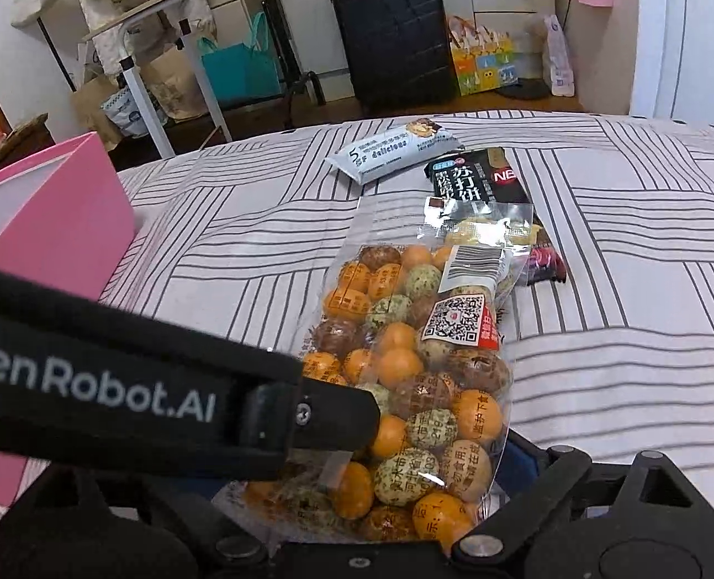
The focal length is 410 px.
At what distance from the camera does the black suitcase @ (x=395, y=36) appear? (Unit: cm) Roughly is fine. 119
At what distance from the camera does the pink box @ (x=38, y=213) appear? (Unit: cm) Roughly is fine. 22
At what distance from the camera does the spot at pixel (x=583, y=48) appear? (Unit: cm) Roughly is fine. 112
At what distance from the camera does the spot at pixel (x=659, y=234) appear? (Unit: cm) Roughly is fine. 20
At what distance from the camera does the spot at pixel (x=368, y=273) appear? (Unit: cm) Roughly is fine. 17
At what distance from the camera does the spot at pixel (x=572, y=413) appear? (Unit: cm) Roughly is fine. 14
